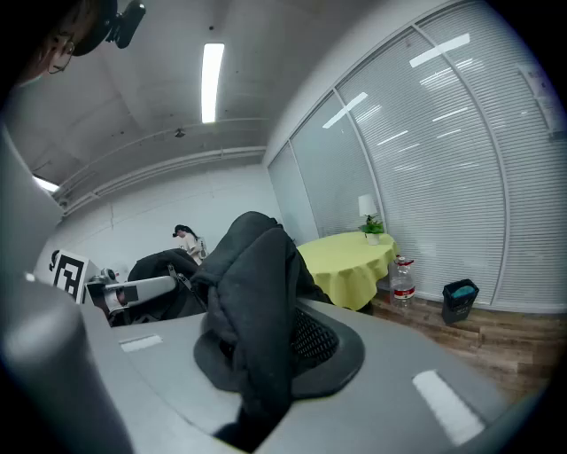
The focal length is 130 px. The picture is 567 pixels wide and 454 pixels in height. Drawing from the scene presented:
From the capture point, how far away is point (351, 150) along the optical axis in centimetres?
128.4

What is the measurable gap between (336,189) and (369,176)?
1.608 feet

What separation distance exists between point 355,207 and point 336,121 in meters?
1.066

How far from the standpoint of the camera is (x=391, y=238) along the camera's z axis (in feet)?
3.095

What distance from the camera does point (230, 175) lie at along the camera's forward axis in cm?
304.2

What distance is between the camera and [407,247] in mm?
1039

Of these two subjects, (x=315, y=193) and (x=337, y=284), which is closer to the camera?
(x=337, y=284)

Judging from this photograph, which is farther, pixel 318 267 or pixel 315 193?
pixel 315 193

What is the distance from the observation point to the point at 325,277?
0.771 metres

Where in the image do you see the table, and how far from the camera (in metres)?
(350, 256), 0.884 metres

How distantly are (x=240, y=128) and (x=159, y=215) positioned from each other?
8.912 ft

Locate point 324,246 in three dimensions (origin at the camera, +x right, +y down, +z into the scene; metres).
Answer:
(0.416, 0.198, 1.327)

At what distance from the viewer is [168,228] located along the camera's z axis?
2.410 meters

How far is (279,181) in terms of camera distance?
2893mm

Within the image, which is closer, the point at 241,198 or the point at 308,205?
the point at 308,205

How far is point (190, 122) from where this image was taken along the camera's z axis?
5.971ft

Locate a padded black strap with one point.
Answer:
(256, 298)

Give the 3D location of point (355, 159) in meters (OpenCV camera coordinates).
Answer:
(0.789, -0.753, 1.277)

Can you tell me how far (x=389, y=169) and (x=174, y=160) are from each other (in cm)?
328.6
